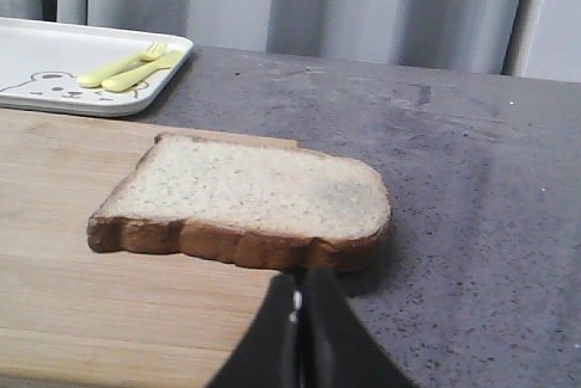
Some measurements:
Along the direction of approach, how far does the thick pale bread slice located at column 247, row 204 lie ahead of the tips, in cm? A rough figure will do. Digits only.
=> 16
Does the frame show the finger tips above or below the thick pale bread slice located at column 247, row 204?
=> below
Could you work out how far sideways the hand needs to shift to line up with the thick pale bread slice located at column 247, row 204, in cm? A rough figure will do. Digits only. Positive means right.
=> -3
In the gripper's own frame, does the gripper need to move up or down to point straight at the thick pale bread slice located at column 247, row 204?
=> down
